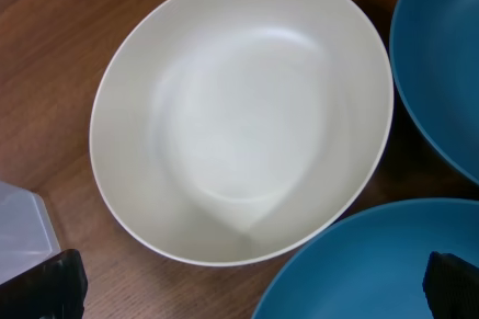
As shown by the wrist cam, the gripper reaches the blue plate located at [344, 292] in aim by moving down.
The straight-line distance between the gripper tips and the white bowl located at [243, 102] is 19.3 cm.
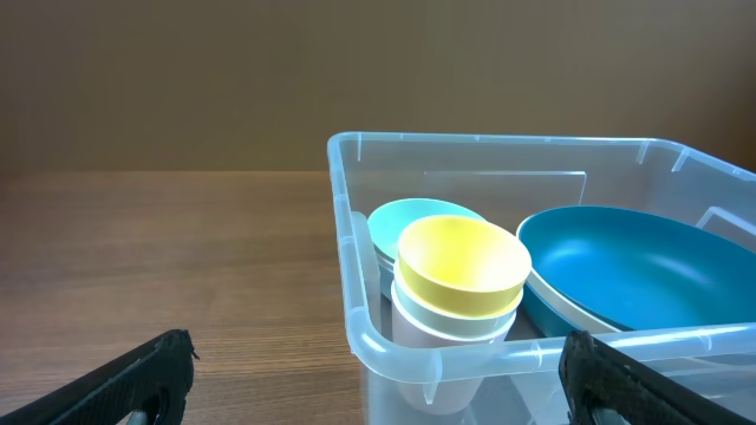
The straight-line distance between the gripper tips and the yellow cup is 14.9 cm.
